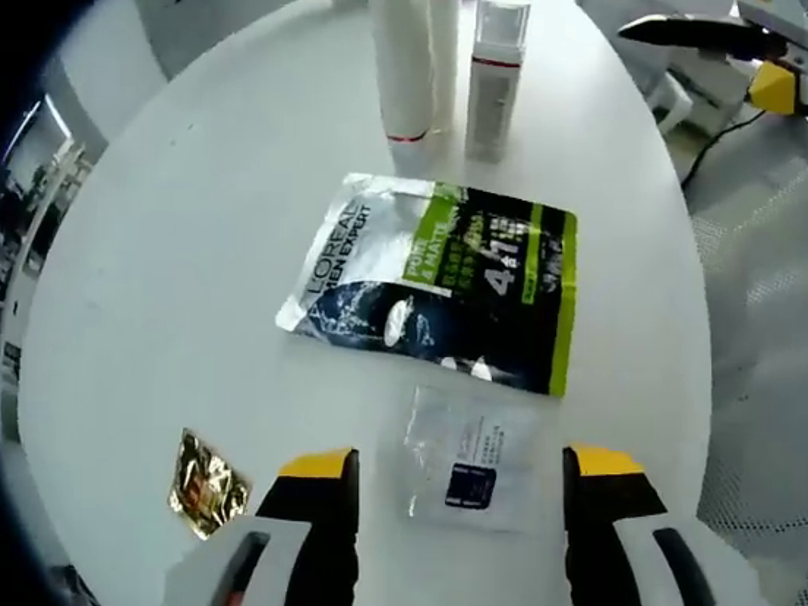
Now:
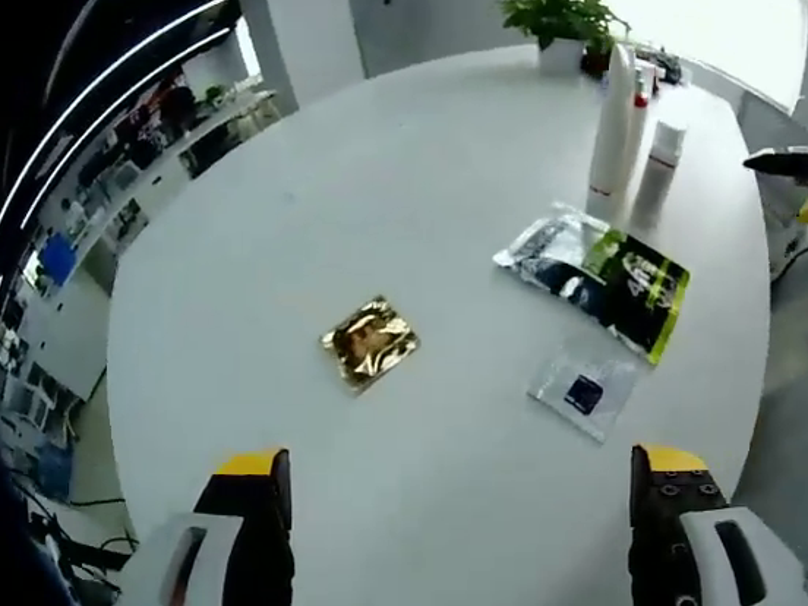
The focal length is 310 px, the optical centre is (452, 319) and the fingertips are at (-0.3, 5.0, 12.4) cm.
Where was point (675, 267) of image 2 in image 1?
[551, 212]
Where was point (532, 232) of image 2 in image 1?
[322, 239]
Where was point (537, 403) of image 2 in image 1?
[415, 521]
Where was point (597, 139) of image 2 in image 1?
[380, 65]
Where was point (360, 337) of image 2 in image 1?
[196, 493]
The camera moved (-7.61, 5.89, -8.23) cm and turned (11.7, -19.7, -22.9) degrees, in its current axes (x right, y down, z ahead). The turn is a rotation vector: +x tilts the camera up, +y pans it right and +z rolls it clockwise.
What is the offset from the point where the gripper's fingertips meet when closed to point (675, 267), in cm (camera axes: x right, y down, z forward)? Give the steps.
In image 1: (551, 212)
Lens distortion: too large to triangulate
Depth ≈ 23.9 cm
Right of the camera ≈ 21.4 cm
Down from the camera ≈ -5.0 cm
From the fingertips = (right, down, depth) − fingertips = (21.4, -5.0, 23.9) − (-0.3, 5.0, 12.4) = (21.7, -10.0, 11.5) cm
Would the fingertips close on that exact spot? no
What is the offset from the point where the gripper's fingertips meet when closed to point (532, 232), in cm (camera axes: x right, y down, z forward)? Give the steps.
In image 1: (322, 239)
Lens distortion: too large to triangulate
Depth ≈ 27.9 cm
Right of the camera ≈ 7.5 cm
Down from the camera ≈ -8.3 cm
From the fingertips = (right, down, depth) − fingertips = (7.5, -8.3, 27.9) − (-0.3, 5.0, 12.4) = (7.8, -13.3, 15.5) cm
Would the fingertips close on that exact spot? no
